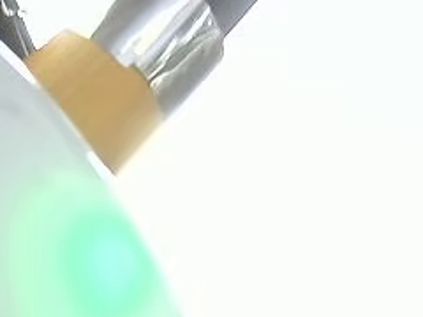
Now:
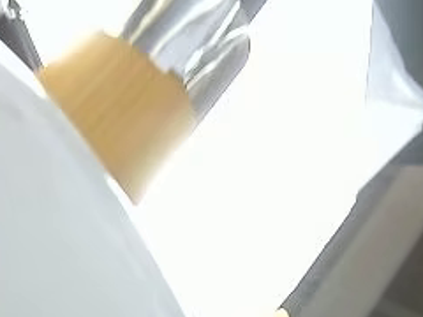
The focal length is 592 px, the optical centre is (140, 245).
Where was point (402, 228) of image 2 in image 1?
out of view
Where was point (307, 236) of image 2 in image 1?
out of view
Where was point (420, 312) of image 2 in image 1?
out of view
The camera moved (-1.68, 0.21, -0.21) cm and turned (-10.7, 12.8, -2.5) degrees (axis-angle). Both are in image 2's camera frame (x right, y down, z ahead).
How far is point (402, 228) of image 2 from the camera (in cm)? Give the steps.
Match in image 1: out of view, so can't triangulate
Estimated depth ≈ 238.5 cm
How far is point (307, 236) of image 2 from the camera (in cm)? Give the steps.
Match in image 1: out of view, so can't triangulate
Estimated depth ≈ 73.7 cm
